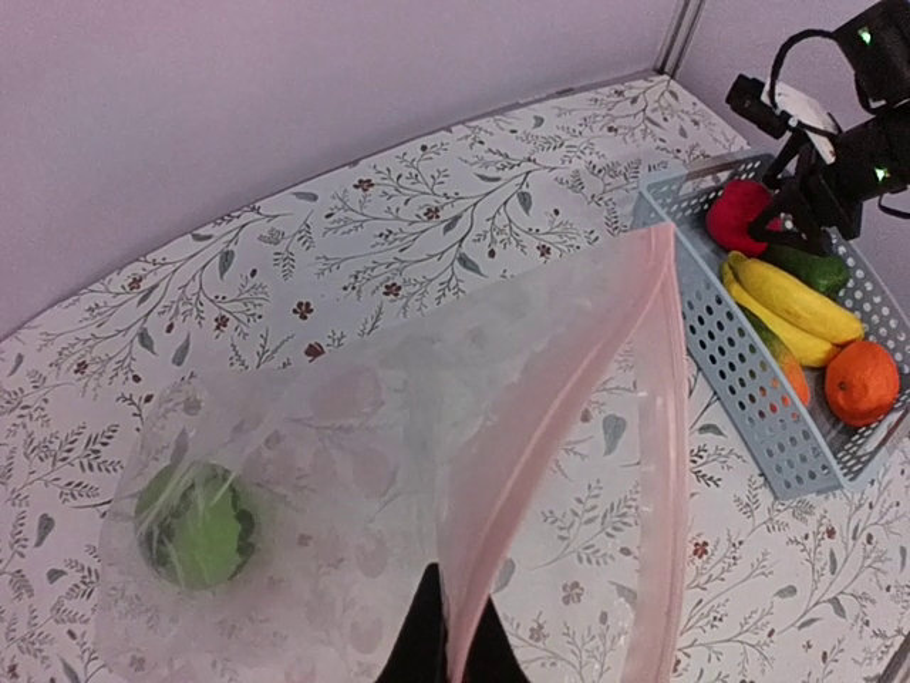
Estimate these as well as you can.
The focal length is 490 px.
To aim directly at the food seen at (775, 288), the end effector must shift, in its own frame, down.
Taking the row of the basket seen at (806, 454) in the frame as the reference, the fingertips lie below it.
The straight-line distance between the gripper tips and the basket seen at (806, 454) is 31.1 cm.
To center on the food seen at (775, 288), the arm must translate right.
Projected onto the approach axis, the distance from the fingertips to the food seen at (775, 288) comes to 26.7 cm.
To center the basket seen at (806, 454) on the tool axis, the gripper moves 25.1 cm right and 10.6 cm down.
